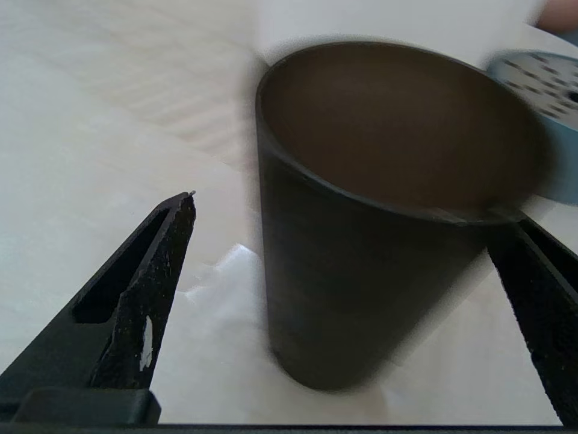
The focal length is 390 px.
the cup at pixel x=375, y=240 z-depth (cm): 8.8
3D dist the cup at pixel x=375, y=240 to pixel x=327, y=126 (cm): 5.4
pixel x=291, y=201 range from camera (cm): 9.5
